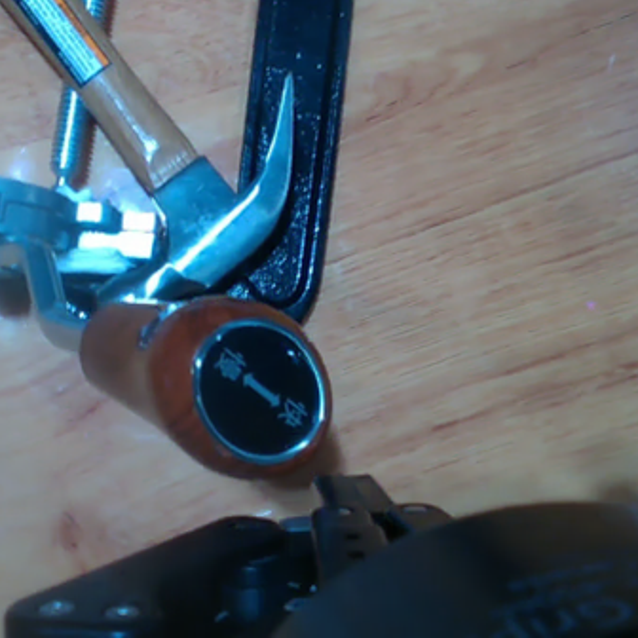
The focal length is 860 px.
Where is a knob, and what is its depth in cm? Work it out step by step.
Pixel: (215, 382)
Edges: (168, 434), (263, 304)
Span in the image = sqrt((263 - 168)^2 + (434 - 304)^2) = 161 px
True span ≈ 3.8 cm
Distance from the camera = focal length * true span / span in the image = 860 * 3.8 / 161 = 20.3 cm
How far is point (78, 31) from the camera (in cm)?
39.2
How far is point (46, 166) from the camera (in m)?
0.43
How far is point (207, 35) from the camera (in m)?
0.44
